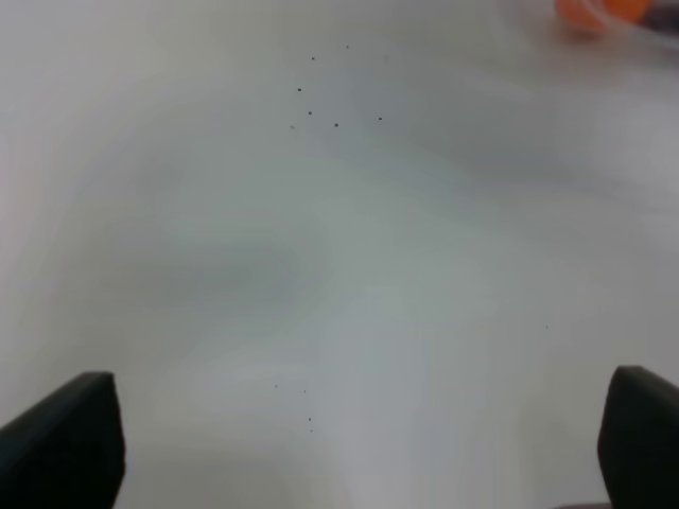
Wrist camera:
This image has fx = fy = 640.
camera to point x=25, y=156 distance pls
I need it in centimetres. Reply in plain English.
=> Seen from the camera, point x=25, y=156 lies at a depth of 46.5 cm.
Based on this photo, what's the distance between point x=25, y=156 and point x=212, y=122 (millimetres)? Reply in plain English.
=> Straight-line distance, point x=25, y=156 to point x=212, y=122: 134 mm.
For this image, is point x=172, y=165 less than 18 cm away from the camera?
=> No.
